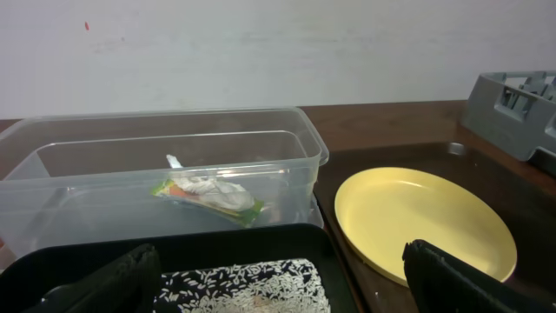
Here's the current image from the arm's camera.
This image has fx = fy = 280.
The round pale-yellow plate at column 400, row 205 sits 299mm from the gripper's fingertips.
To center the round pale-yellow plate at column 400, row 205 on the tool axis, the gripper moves 151mm right and 137mm down.
